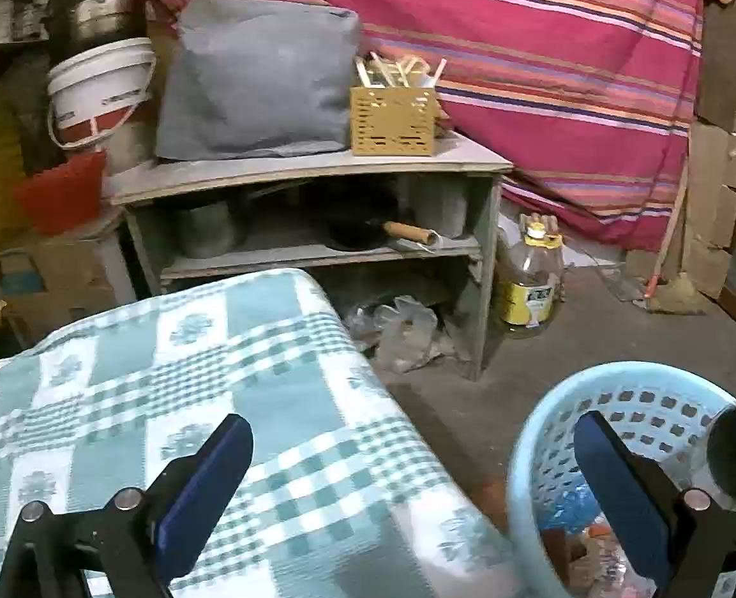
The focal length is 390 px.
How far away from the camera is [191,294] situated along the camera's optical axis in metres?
0.41

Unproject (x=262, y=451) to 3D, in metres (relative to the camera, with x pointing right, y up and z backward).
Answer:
(-0.075, -0.104, -0.252)

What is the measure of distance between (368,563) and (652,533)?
0.558 feet

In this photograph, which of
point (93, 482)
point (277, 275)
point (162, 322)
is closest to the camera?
point (93, 482)

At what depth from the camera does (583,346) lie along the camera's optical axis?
40.93 inches

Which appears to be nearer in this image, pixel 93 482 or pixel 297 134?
pixel 93 482

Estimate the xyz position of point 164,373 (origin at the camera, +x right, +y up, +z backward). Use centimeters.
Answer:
(-18.9, -6.6, -32.4)

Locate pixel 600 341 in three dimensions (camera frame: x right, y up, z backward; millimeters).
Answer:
(703, -129, -1047)

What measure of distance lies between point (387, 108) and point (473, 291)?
44.4 centimetres

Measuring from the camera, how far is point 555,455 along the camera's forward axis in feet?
0.94

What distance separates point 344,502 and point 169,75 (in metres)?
0.91

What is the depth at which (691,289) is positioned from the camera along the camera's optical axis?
1.12 metres

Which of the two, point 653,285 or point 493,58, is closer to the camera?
point 493,58

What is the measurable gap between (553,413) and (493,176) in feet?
1.81

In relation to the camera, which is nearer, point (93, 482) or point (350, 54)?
point (93, 482)

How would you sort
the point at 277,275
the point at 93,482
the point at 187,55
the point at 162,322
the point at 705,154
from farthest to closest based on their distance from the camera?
the point at 705,154 > the point at 187,55 > the point at 277,275 > the point at 162,322 > the point at 93,482

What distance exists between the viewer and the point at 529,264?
3.283ft

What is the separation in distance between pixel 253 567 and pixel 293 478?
67mm

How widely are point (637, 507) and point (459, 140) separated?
2.880 feet

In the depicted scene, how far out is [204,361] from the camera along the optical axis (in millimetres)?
335

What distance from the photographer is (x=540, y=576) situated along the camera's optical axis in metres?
0.14

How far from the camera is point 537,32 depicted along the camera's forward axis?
0.82 meters

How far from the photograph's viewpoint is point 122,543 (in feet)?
0.17
